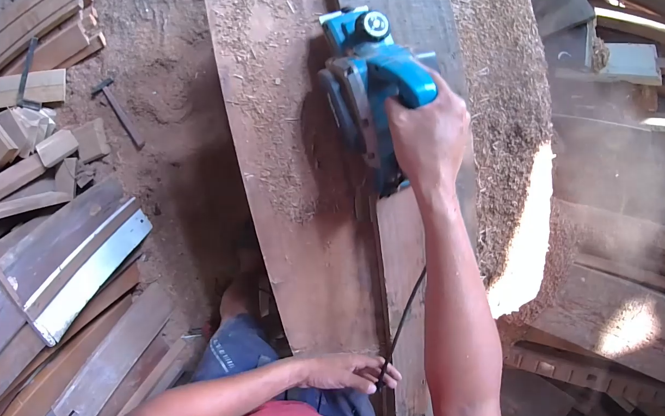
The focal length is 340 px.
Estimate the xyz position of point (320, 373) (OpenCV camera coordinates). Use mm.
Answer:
(-17, 249, 465)

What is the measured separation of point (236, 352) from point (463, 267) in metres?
0.453

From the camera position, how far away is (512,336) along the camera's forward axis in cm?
113.0

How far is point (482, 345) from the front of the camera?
31.0 centimetres

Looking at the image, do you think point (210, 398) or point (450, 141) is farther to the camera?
point (210, 398)

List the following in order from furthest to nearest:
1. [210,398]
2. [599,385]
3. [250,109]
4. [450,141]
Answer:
[599,385] → [250,109] → [210,398] → [450,141]

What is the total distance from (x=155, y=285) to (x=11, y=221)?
61.0cm

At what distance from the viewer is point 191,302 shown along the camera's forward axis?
118.9 centimetres

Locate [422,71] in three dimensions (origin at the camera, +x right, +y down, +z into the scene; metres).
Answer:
(0.098, -0.148, 0.333)

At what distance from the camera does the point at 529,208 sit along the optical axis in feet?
2.026

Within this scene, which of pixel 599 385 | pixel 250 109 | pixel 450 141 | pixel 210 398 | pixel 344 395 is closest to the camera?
pixel 450 141

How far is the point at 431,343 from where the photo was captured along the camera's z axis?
34.1cm

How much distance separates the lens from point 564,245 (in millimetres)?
889

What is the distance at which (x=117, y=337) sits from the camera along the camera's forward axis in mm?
897

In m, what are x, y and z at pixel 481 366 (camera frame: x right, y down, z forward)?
(0.162, 0.165, 0.304)

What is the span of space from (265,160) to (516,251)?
0.542 metres

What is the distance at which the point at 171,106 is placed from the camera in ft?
3.377

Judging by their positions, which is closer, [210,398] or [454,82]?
[210,398]

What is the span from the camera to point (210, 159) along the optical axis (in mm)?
1159

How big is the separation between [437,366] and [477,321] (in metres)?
0.067

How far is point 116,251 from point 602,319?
163.1 centimetres

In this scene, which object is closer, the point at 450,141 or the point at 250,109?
the point at 450,141

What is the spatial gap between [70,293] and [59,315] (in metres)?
0.086
